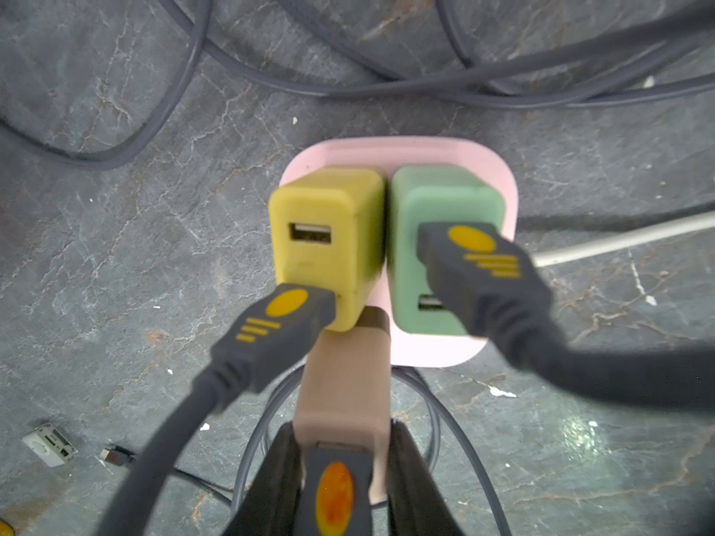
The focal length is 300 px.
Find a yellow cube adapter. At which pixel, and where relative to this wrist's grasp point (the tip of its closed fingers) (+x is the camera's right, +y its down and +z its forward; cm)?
(326, 204), offset (-0.4, -6.5, -1.9)

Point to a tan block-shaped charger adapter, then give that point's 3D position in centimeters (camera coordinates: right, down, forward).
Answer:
[343,394], at (-0.4, 3.1, 8.0)

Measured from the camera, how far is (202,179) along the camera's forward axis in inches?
6.24

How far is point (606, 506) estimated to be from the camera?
8.16 inches

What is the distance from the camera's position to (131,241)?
18.0 centimetres

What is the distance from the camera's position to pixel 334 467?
7.3cm

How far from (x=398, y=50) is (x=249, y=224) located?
107 mm

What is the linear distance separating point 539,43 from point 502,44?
1.3 centimetres

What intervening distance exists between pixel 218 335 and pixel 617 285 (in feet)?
0.745

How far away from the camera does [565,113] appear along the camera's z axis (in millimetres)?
128

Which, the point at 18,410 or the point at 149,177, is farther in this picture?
the point at 18,410

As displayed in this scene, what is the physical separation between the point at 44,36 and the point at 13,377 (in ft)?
0.893

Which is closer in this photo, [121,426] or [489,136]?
[489,136]

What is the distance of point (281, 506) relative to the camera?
6.0cm

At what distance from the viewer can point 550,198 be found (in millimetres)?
140

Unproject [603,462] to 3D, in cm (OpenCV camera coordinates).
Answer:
(15.1, 11.2, 19.4)

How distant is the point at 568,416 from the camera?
0.184 metres

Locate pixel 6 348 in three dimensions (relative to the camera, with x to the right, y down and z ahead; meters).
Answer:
(-0.297, 0.063, 0.237)

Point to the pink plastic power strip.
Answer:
(501, 185)
